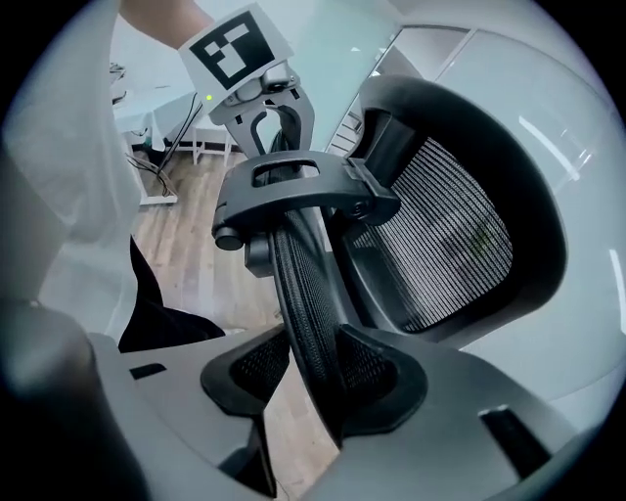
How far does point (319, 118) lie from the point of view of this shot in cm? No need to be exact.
138 centimetres
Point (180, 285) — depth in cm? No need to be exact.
66 centimetres
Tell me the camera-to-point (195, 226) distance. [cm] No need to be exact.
87 centimetres
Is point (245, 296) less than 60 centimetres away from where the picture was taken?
no
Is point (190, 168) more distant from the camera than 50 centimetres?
yes
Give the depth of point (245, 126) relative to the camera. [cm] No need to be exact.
13 centimetres
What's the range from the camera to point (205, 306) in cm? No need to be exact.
68 centimetres
